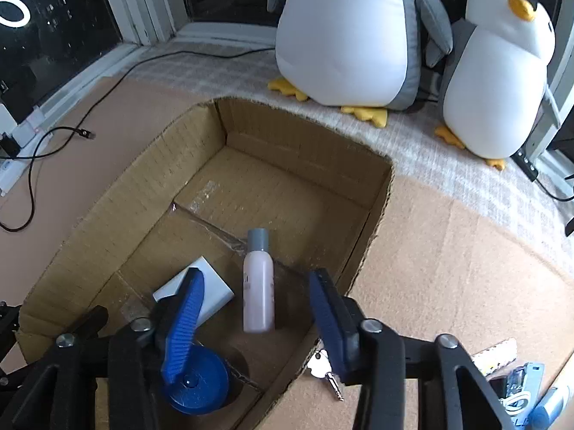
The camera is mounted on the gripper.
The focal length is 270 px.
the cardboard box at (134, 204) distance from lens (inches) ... 8
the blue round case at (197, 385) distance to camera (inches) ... 5
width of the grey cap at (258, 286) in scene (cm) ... 2
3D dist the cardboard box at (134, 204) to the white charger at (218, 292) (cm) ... 10
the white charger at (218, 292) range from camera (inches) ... 6
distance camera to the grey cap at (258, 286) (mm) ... 166
